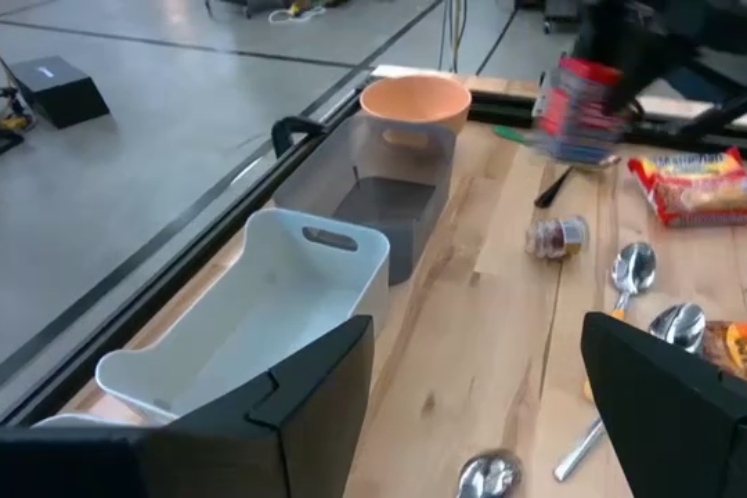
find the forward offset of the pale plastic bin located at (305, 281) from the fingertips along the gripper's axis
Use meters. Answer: Around 0.305 m forward.
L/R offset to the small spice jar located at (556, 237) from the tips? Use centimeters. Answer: Estimate: 10.8 cm to the right.
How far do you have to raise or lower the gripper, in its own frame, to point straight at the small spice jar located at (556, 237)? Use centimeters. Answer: In the gripper's own frame, the vertical correction needed to align with the small spice jar located at (556, 237) is 8.6 cm down.
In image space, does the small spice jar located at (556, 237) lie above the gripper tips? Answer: Yes.
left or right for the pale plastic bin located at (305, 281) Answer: Looks like left.
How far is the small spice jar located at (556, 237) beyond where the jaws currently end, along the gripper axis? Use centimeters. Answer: Looks like 34.1 cm.
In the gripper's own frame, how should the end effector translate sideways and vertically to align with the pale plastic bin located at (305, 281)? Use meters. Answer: Move the gripper 0.143 m to the left and 0.120 m down.
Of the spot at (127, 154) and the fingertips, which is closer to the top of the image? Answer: The spot at (127, 154) is nearer the top of the image than the fingertips.
